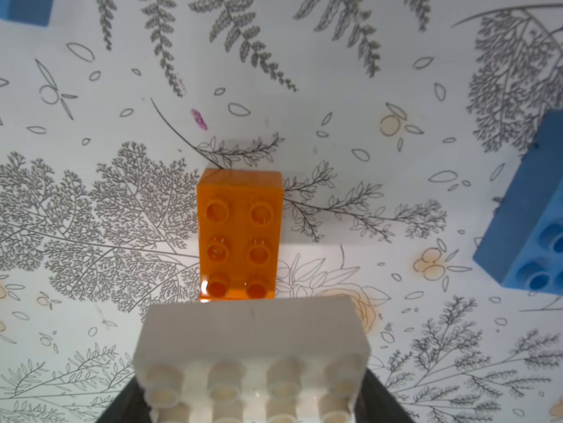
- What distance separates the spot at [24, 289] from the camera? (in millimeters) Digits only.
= 137
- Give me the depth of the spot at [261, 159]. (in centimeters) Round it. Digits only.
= 12
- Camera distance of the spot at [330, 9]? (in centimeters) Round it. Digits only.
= 10
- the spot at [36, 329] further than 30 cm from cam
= no
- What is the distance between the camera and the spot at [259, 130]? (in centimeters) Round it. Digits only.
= 12
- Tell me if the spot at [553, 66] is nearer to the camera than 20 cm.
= yes
